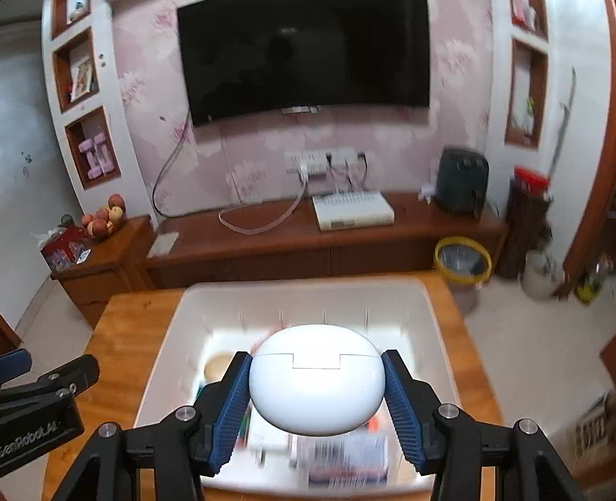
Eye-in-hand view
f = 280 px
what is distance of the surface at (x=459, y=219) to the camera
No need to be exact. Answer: roughly 118 cm
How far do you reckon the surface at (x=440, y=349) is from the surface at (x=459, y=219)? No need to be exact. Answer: roughly 111 cm
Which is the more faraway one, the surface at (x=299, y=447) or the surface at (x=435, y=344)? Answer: the surface at (x=435, y=344)
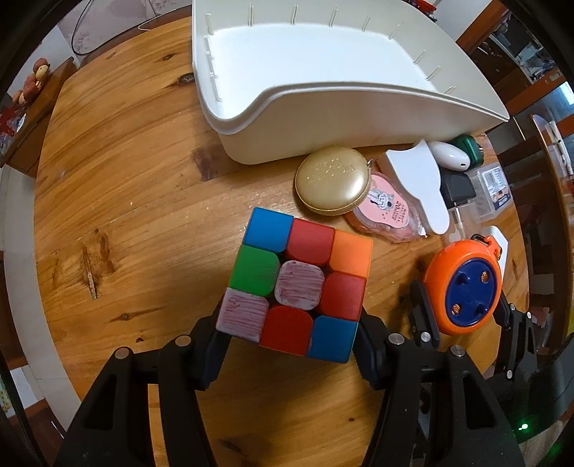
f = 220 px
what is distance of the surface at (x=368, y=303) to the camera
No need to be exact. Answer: roughly 17 cm
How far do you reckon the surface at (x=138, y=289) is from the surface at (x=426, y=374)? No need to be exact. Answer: roughly 19 cm
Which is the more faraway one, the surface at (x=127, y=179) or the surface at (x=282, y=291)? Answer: the surface at (x=127, y=179)
